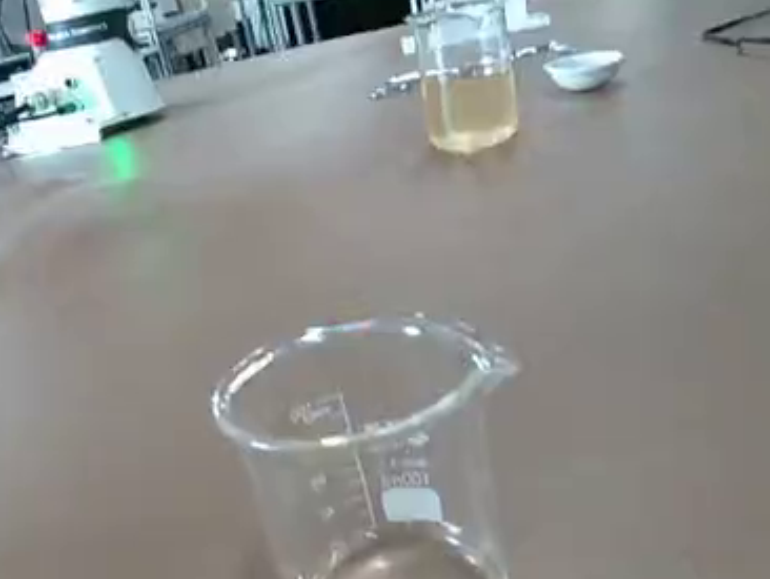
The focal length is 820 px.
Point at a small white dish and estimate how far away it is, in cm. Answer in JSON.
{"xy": [581, 72], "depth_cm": 70.4}
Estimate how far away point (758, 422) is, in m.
0.245
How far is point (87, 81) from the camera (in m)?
1.074
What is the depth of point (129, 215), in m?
0.660
